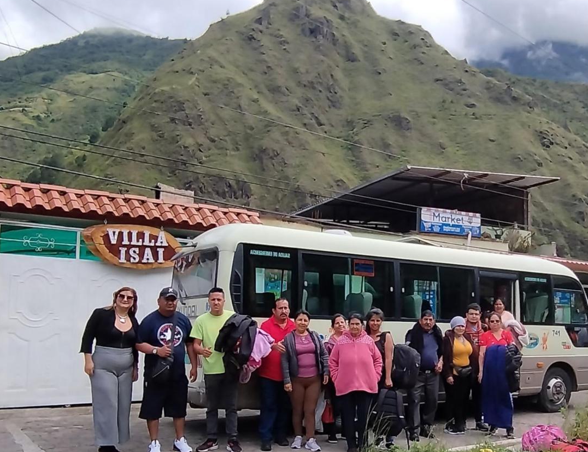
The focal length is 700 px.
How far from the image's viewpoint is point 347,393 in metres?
8.12

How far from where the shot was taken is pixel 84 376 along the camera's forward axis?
38.1 feet

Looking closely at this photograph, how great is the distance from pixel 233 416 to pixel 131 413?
3354mm

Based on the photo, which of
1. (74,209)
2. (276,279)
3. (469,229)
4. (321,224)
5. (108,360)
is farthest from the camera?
(469,229)

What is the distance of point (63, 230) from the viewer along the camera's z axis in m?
11.6

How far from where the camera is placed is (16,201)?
36.0 feet

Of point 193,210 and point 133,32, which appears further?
point 133,32

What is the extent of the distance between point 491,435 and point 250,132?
69.5m

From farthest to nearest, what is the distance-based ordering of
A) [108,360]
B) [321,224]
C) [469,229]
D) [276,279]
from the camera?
[469,229], [321,224], [276,279], [108,360]

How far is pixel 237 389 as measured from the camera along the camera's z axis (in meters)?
8.29

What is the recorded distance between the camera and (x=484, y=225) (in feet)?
87.3

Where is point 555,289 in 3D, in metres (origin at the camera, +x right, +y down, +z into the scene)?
(4.76, 1.15, 12.71)

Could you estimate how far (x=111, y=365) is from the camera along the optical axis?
737cm

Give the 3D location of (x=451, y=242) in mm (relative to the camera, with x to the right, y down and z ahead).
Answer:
(5042, 533, 22360)

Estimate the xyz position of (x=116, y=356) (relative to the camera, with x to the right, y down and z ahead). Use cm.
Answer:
(-187, 137, 738)

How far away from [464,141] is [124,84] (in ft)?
126

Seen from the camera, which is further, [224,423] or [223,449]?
[224,423]

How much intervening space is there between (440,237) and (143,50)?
3778 centimetres

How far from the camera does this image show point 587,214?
70695 mm

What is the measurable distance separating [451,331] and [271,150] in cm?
6510

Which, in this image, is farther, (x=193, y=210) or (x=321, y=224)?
(x=321, y=224)

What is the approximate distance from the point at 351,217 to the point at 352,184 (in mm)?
39626

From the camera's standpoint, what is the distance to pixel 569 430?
7.91 m
